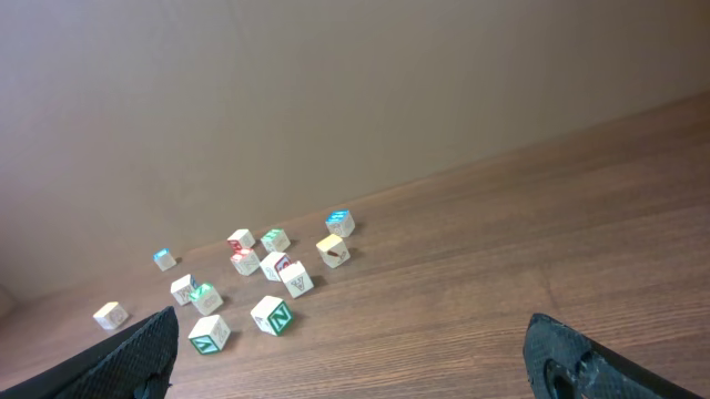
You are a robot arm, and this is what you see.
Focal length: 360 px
To center on the numbered cube @ [272, 315], the arm must translate left.
Seen from the wrist camera, the pinched cube @ [331, 247] is offset from the fingertips by 1 in to the left.
The remaining forward travel before the fingers are even with the numbered cube @ [272, 315] is 9 in.
The approach-axis offset between the TCP and the pinched cube @ [331, 247] is 13 in.
